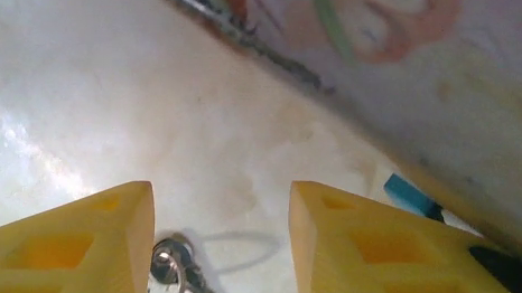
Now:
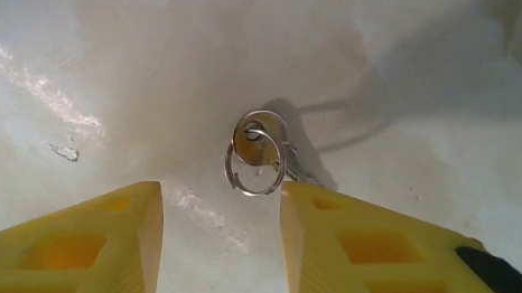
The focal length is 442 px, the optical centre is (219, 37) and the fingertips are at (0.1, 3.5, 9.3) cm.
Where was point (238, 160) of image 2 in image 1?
[151, 278]
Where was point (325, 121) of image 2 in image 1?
[223, 248]
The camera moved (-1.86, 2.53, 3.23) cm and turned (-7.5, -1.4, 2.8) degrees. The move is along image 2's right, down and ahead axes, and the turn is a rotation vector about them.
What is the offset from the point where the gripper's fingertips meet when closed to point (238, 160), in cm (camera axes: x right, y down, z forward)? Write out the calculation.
Same point in image 1: (151, 278)
Lens distortion: small
Corrected for the turn = (151, 278) rotated by (7.5, 1.4, -2.8) degrees = (175, 210)
Disparity in x = 175 − 238 = -63 px
Pixels from centre = 175 − 219 = -44 px
Depth = (focal length × move right − pixels from centre × move ahead) ÷ disparity = (442 × (-1.86) − (-44) × 3.23) ÷ (-63) = (-822.12 − (-142.12)) ÷ (-63) = -680 ÷ (-63) = 10.8 cm
Right of the camera = (x − centre x) × depth ÷ focal length = (238 − 219) × 10.8 ÷ 442 = 0.5 cm
Down from the camera = (y − centre y) × depth ÷ focal length = (160 − 37) × 10.8 ÷ 442 = 3.0 cm
From the fingertips = (right, down, depth) − fingertips = (0.5, 3.0, 10.8) − (0.1, 3.5, 9.3) = (0.4, -0.5, 1.5) cm
Between the fingers? no
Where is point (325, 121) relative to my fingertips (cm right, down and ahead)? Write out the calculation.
Same point in image 1: (223, 248)
Lens distortion: small
Corrected for the turn = (223, 248) rotated by (7.5, 1.4, -2.8) degrees = (242, 180)
Disparity in x = 242 − 325 = -83 px
Pixels from centre = 242 − 219 = 23 px
Depth = (focal length × move right − pixels from centre × move ahead) ÷ disparity = (442 × (-1.86) − 23 × 3.23) ÷ (-83) = (-822.12 − 74.29) ÷ (-83) = -896.41 ÷ (-83) = 10.8 cm
Right of the camera = (x − centre x) × depth ÷ focal length = (325 − 219) × 10.8 ÷ 442 = 2.6 cm
Down from the camera = (y − centre y) × depth ÷ focal length = (121 − 37) × 10.8 ÷ 442 = 2.1 cm
From the fingertips = (right, down, depth) − fingertips = (2.6, 2.1, 10.8) − (0.1, 3.5, 9.3) = (2.5, -1.4, 1.5) cm
Between the fingers? no
